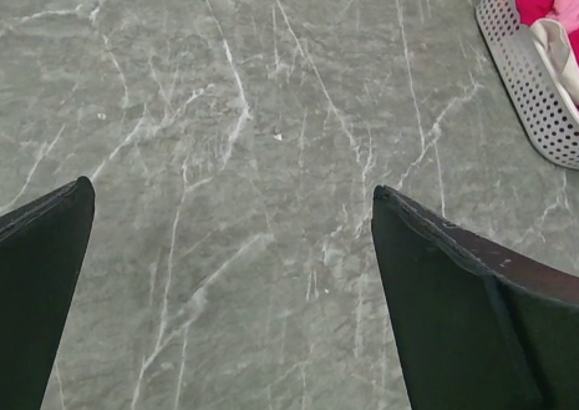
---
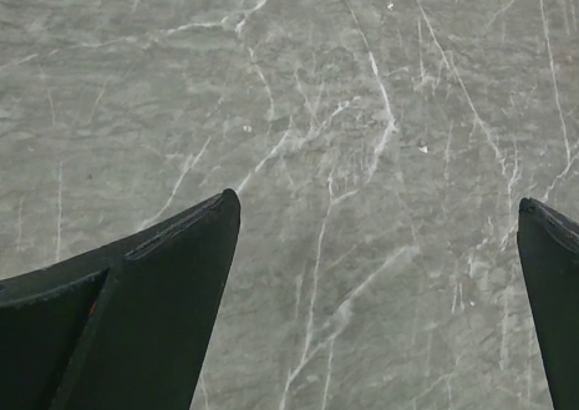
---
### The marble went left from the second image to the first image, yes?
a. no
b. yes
b

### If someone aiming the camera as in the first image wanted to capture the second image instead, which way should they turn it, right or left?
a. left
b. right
a

